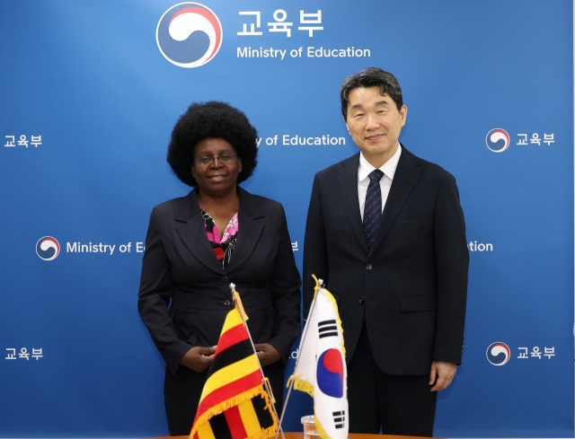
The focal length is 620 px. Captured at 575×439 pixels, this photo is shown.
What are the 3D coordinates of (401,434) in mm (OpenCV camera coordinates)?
(376, 710, 2037)

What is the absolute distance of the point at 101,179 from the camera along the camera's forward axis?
10.2ft

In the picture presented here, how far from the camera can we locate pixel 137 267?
3145 mm

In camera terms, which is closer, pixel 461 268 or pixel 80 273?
pixel 461 268

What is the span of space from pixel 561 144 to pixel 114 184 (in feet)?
7.30

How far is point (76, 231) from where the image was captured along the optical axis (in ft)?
10.2

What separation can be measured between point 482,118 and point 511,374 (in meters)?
1.30

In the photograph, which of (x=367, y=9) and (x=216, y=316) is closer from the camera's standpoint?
(x=216, y=316)

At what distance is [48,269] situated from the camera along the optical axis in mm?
3129

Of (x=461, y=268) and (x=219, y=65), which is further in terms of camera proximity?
(x=219, y=65)

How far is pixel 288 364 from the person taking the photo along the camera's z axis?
3.21 m

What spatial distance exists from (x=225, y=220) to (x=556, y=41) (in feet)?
6.32

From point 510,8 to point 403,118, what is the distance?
4.17 ft

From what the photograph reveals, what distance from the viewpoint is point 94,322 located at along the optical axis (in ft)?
10.3

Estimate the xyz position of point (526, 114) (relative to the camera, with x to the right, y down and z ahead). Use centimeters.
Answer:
(118, -52, 304)

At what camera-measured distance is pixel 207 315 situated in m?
2.14

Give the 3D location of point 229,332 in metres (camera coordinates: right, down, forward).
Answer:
(-0.14, 0.27, 1.47)

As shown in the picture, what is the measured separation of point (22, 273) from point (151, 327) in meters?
1.34

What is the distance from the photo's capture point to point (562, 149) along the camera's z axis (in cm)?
303

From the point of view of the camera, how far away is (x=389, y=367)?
2.03 metres

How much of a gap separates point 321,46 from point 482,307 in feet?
5.04
